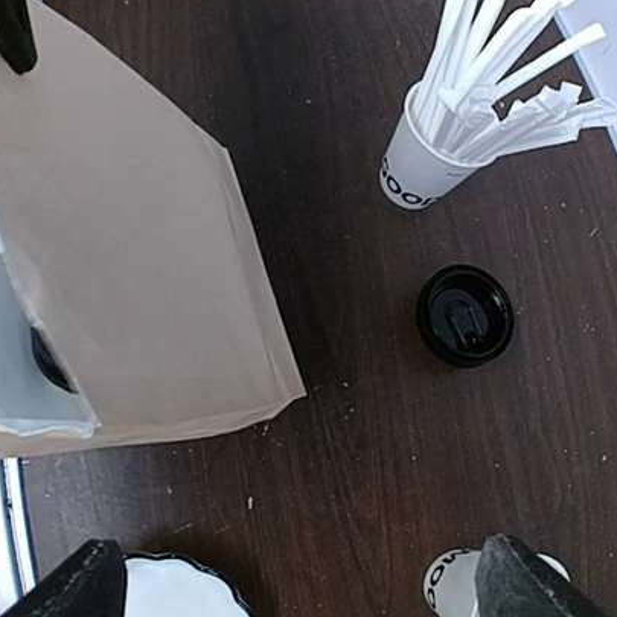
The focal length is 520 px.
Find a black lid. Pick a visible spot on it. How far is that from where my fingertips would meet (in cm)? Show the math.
Where the fingertips would meet: pixel (302, 574), depth ≈ 9.2 cm
Black lid: pixel (463, 310), depth ≈ 44.5 cm
Forward = object depth - fingertip depth = 44.5 - 9.2 = 35.3 cm
Right of the fingertips ≈ 15.0 cm
Down from the fingertips ≈ -4.4 cm
Distance = sqrt(forward^2 + right^2 + down^2) = sqrt(35.3^2 + 15.0^2 + (-4.4)^2) = 38.6 cm
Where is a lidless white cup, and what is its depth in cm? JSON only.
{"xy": [419, 172], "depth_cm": 41.2}
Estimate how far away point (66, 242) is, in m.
0.174
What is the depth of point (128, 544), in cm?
36.0
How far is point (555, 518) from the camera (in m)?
0.423
